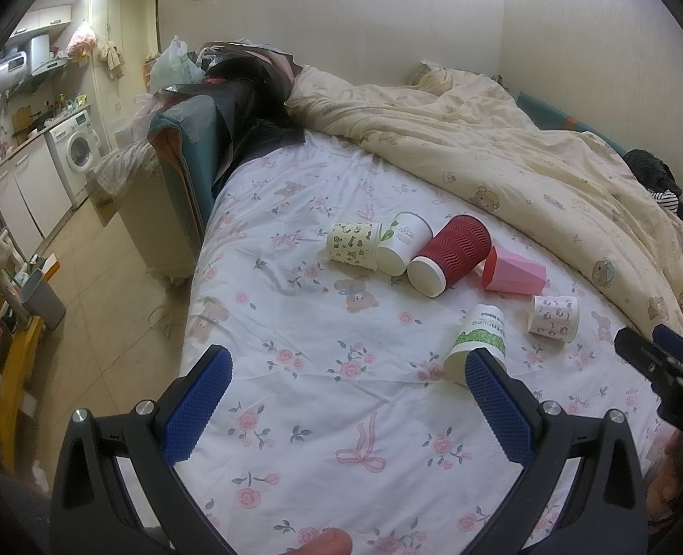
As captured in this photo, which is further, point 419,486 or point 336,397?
point 336,397

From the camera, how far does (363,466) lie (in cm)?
21.6

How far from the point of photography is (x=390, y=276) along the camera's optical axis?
394 mm

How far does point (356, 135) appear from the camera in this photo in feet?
2.357

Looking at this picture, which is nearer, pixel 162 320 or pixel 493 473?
pixel 493 473

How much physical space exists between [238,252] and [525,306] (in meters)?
0.448

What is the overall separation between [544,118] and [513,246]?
112.4 cm

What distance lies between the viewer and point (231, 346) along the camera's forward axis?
0.964ft

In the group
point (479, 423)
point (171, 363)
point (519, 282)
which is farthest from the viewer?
point (171, 363)

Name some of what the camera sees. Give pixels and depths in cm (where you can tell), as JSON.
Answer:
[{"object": "tiled floor", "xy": [100, 273]}, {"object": "yellow bear-print cup", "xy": [352, 244], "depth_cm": 36.9}, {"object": "small pink-patterned cup", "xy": [555, 318], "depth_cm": 28.5}, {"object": "floral bedsheet", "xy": [301, 430], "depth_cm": 24.1}, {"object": "pink faceted cup", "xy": [516, 273], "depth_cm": 34.6}, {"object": "red ribbed cup", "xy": [450, 256], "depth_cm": 34.7}]

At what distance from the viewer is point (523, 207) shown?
0.434 m

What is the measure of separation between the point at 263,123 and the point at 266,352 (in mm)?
878

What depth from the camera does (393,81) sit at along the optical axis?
1.260m

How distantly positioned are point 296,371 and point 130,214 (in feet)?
2.457

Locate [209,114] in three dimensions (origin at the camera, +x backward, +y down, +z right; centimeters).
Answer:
(-43.2, -32.0, -26.5)

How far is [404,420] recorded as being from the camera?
0.833ft

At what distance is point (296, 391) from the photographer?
0.271 m

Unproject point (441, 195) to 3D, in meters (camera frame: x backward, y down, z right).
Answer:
(-0.554, -0.177, 0.217)
